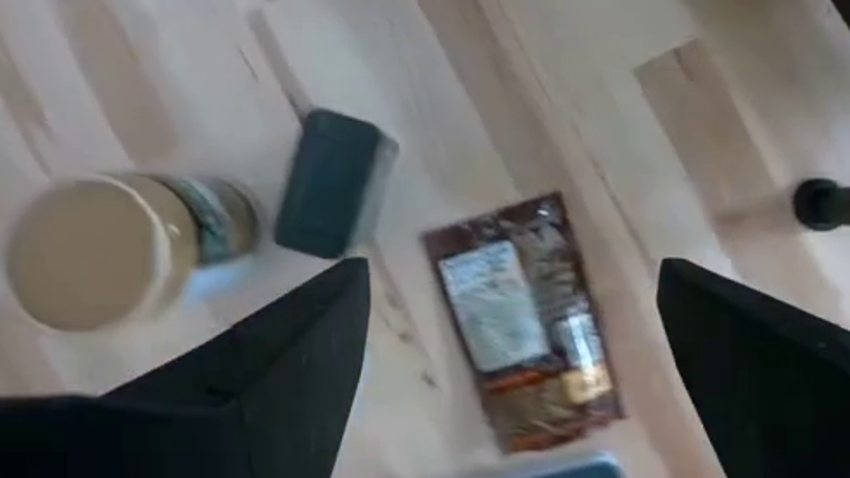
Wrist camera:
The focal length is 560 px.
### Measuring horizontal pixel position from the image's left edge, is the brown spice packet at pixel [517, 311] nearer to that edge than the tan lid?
No.

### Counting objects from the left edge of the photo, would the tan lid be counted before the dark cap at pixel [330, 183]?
Yes.

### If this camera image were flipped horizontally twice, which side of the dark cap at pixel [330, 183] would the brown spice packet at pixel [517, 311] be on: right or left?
Right.

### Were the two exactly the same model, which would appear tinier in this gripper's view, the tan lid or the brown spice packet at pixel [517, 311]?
The brown spice packet.

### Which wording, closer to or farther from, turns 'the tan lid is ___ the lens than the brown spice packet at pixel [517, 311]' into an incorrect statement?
Farther from.

